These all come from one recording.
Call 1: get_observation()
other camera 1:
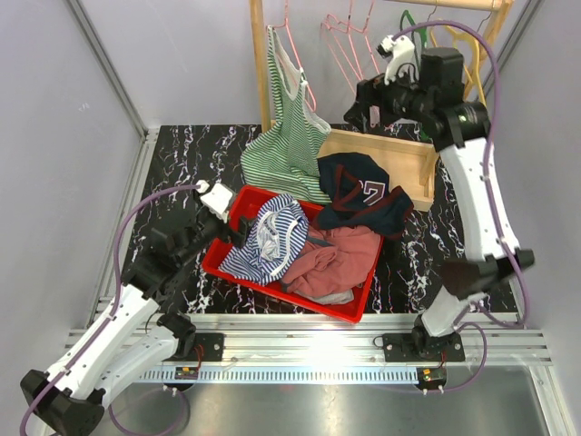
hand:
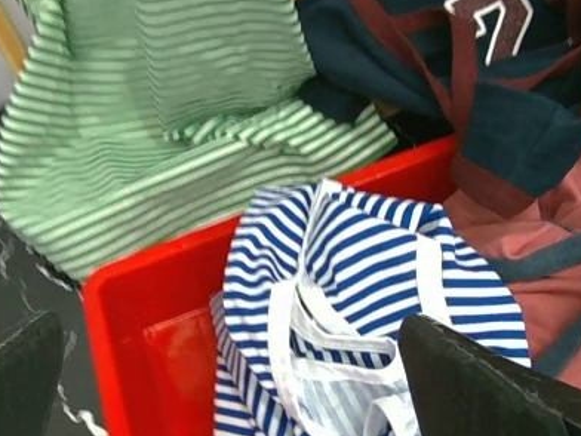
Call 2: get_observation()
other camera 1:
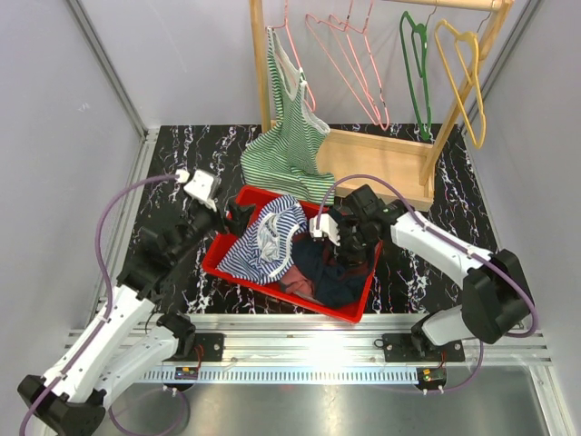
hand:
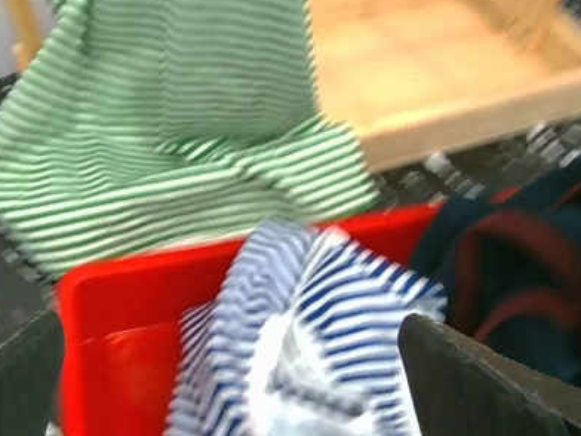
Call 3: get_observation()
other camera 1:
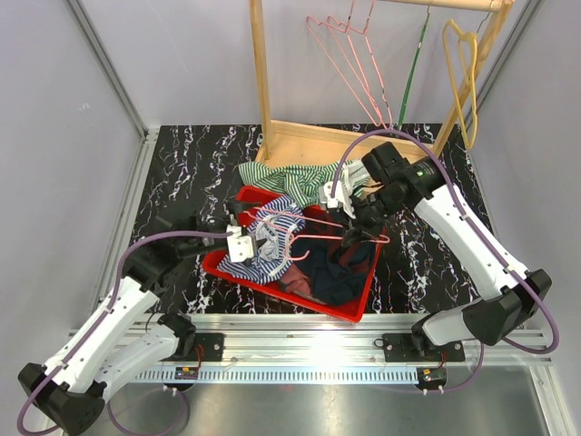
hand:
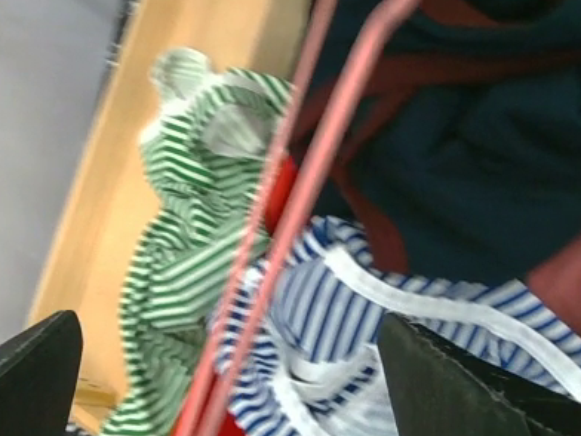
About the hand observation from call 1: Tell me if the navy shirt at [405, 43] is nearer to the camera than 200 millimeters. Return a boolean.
False
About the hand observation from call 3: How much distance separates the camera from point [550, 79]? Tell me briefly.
Close to 266 millimeters.
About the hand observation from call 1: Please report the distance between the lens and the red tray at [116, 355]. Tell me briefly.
Estimated at 357 millimeters.
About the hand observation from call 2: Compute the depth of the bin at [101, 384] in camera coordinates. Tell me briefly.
391 millimeters.
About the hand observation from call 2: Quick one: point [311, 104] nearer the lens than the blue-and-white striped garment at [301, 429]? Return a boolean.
False
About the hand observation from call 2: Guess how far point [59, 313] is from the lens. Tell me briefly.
Approximately 366 millimeters.
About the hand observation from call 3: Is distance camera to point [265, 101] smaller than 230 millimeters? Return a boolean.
False
